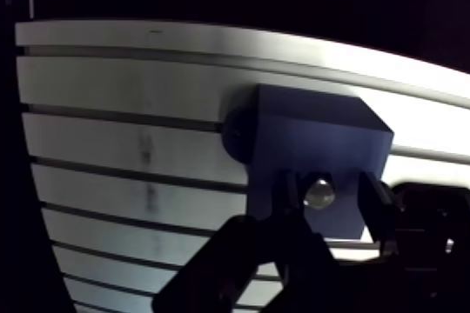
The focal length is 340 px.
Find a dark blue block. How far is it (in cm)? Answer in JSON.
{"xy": [323, 135], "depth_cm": 17.3}
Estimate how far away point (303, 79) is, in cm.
23.2
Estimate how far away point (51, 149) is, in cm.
24.7
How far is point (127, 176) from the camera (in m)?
0.26
